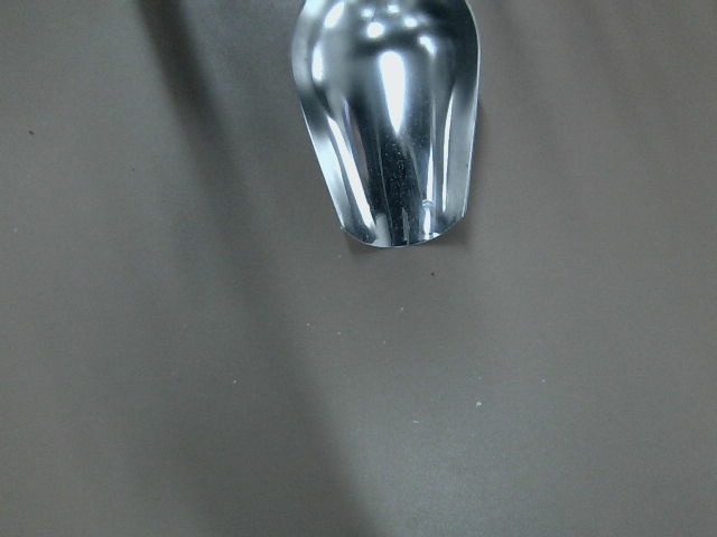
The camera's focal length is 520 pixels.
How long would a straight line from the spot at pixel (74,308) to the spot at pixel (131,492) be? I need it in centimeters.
11.4 centimeters
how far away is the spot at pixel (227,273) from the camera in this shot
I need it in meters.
0.305 meters
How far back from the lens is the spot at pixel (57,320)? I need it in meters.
0.306 meters
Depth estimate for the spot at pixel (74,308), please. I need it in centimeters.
30.6 centimeters
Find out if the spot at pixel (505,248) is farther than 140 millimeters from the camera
Yes
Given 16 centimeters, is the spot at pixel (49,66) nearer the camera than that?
No
